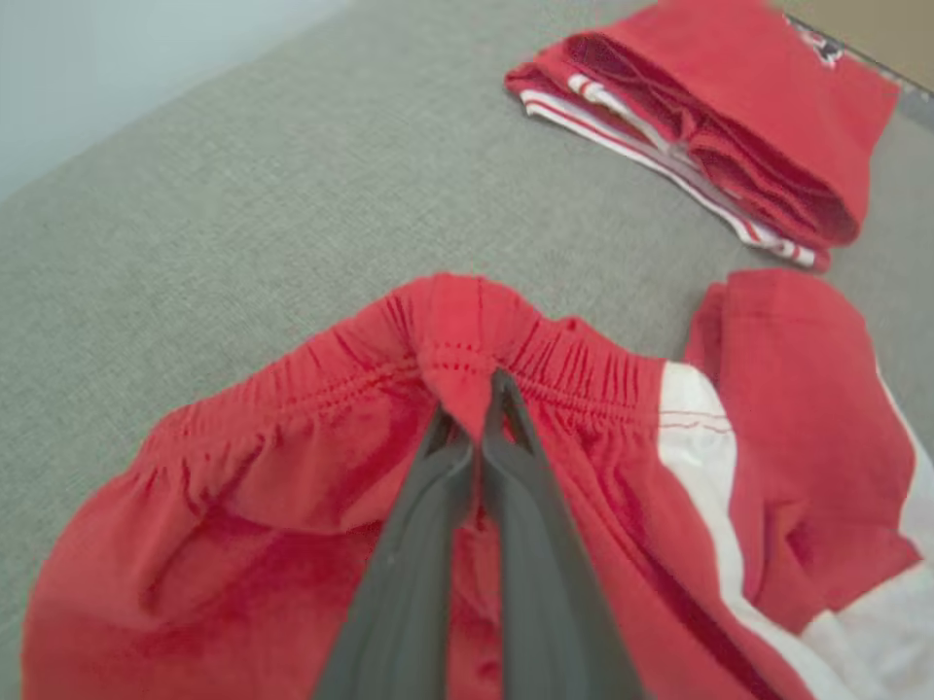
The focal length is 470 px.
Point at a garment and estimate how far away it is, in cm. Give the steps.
Pixel: (715, 93)
Opposite edges: (598, 29), (867, 190)
Apparent size = sqrt((867 - 598)**2 + (190 - 29)**2) = 313 px
Actual size ~ 15.0 cm
Distance = focal length * actual size / apparent size = 470 * 15.0 / 313 = 22.5 cm
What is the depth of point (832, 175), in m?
0.201
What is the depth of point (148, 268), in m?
0.198
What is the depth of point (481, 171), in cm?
22.9
